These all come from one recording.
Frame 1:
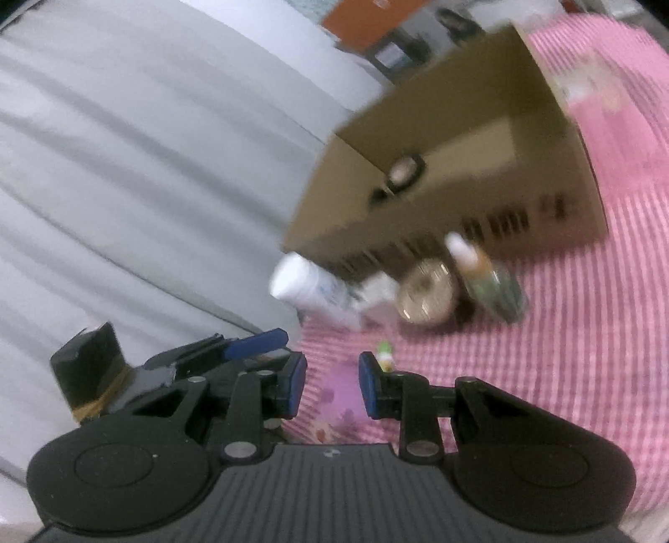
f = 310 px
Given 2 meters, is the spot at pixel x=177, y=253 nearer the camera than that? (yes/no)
yes
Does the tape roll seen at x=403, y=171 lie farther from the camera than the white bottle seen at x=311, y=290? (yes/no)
yes
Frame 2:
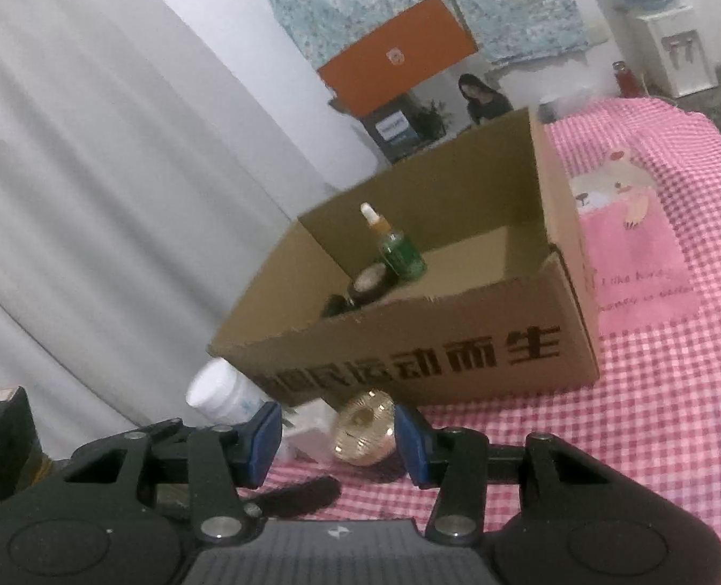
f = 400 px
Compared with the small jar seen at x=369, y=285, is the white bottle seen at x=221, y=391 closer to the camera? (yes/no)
yes
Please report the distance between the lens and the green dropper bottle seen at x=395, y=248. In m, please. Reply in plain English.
0.401 meters or so.
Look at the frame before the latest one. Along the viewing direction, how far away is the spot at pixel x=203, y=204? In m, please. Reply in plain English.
It's roughly 1.107 meters from the lens.
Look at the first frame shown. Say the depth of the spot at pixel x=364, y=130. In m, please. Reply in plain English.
Roughly 0.379 meters from the viewpoint.
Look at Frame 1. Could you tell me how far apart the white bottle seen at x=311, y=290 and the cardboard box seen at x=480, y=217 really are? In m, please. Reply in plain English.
I get 0.180 meters.
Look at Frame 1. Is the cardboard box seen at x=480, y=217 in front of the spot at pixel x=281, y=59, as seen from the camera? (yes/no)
yes
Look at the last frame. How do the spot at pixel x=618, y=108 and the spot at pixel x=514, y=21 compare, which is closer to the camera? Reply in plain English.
The spot at pixel x=618, y=108.
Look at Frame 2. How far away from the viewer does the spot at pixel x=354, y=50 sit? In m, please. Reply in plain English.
Somewhere near 0.937 meters.
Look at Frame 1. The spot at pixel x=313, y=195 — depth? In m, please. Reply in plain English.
Maybe 0.381 meters.
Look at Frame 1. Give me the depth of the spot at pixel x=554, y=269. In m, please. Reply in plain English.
About 0.190 meters.
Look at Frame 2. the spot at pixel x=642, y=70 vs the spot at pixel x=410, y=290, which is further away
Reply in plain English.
The spot at pixel x=642, y=70, I'd say.
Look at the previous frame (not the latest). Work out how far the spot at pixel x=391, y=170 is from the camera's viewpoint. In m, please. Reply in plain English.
It's 0.398 meters away.
